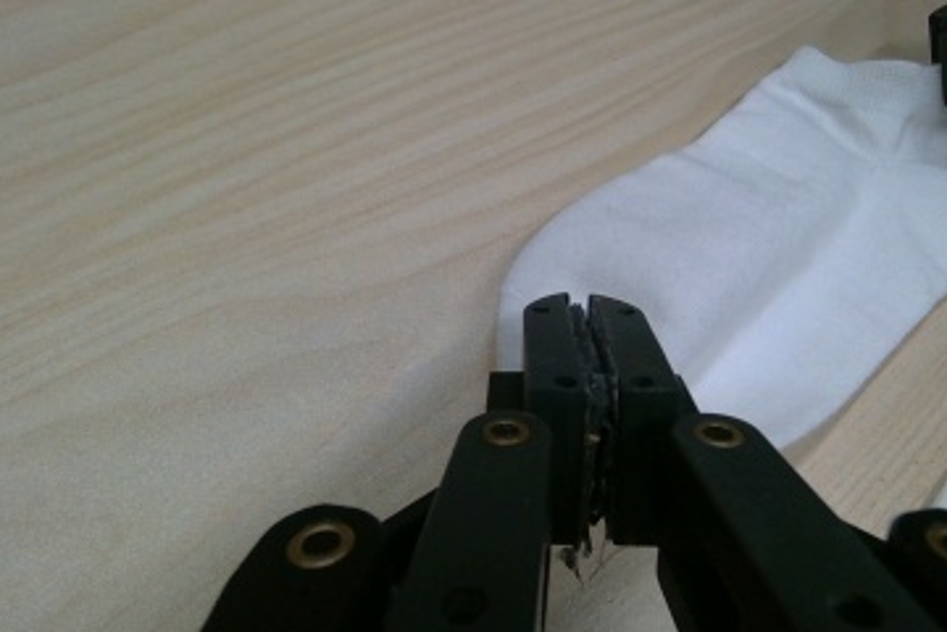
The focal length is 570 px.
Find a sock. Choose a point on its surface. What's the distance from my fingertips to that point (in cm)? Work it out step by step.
Where the fingertips would meet: pixel (580, 354), depth ≈ 11.4 cm
Sock: pixel (787, 238), depth ≈ 15.4 cm
Forward = object depth - fingertip depth = 15.4 - 11.4 = 4.0 cm
Right of the fingertips ≈ 6.0 cm
Down from the fingertips ≈ -2.9 cm
Distance = √(forward² + right² + down²) = √(4.0² + 6.0² + (-2.9)²) = 7.8 cm
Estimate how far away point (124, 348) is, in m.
0.111
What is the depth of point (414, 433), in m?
0.114
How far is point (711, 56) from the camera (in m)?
0.194
